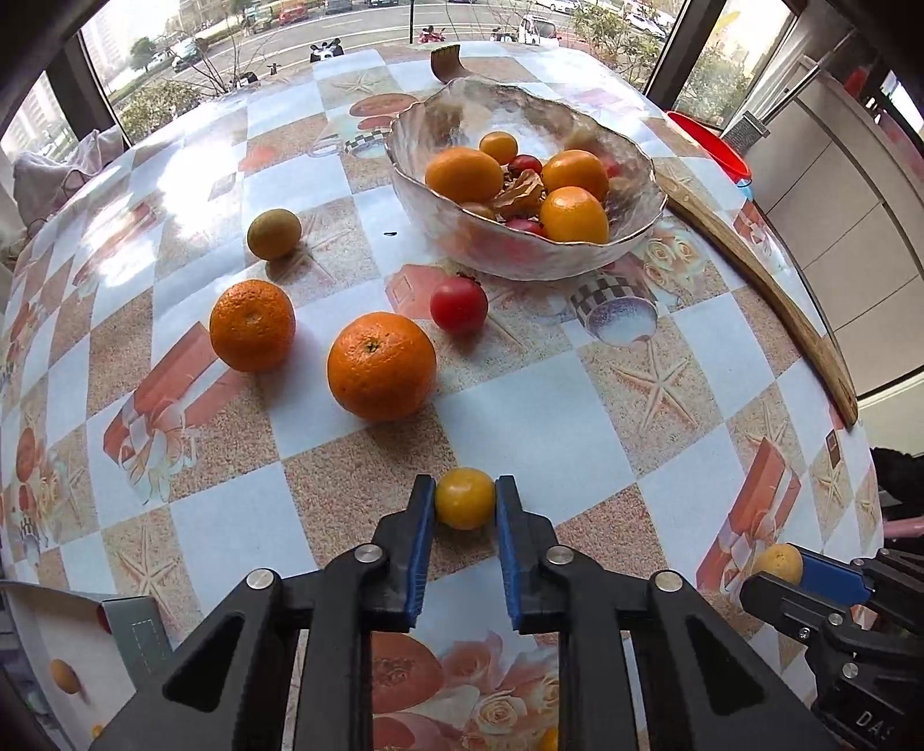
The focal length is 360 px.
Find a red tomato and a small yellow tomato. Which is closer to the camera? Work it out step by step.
Red tomato: at (457, 303), depth ≈ 13.3 cm
Small yellow tomato: at (464, 498), depth ≈ 11.0 cm
Depths: 11.0 < 13.3
Answer: small yellow tomato
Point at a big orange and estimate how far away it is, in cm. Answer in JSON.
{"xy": [380, 365], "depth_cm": 10.9}
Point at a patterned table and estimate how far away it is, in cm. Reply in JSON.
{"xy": [578, 399], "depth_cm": 14.5}
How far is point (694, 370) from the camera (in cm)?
15.5
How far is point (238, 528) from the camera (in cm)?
11.6
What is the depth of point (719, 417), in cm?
14.9
